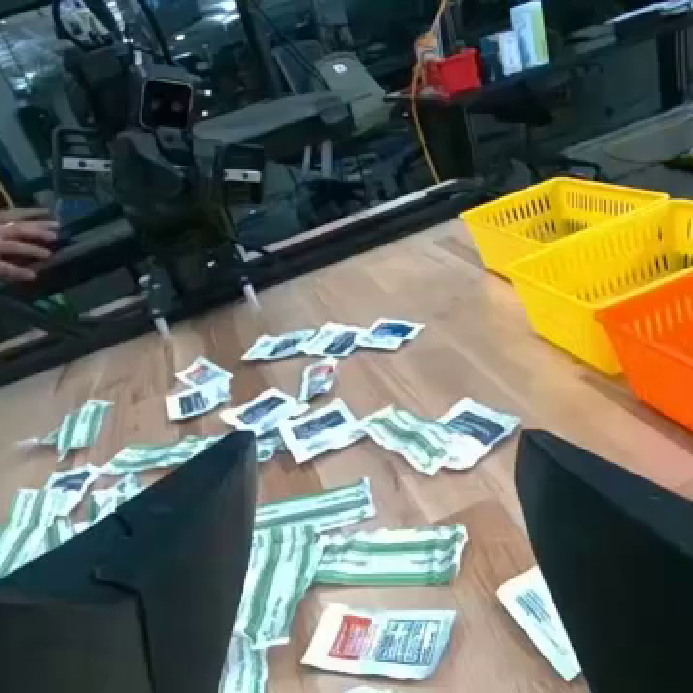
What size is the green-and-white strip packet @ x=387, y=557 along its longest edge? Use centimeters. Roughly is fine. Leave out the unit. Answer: 7
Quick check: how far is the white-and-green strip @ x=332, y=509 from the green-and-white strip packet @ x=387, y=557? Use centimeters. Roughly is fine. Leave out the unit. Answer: 5
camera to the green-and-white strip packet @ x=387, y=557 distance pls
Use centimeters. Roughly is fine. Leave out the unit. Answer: 32
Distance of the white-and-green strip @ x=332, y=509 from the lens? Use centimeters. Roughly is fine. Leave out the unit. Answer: 36
